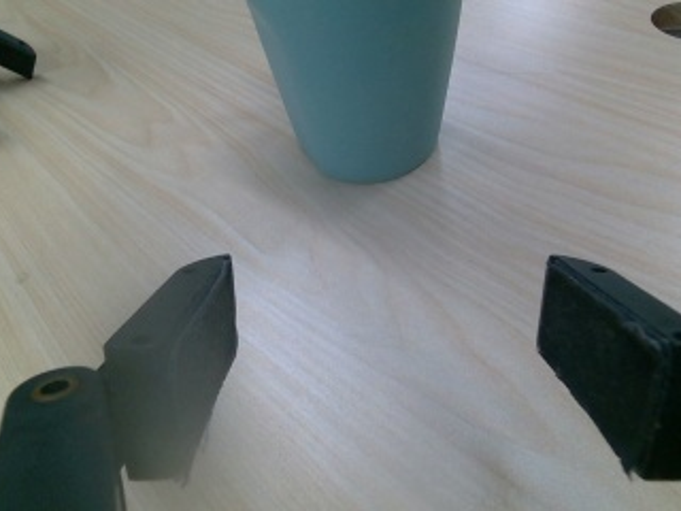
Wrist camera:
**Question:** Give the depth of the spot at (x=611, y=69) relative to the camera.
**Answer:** 0.253 meters

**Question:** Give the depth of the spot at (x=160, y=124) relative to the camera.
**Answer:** 0.273 meters

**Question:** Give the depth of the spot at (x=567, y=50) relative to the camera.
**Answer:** 0.269 meters

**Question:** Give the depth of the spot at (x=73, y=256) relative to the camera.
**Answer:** 0.215 meters

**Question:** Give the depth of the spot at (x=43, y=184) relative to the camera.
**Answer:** 0.253 meters

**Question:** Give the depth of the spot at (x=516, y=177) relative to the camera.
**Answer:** 0.211 meters

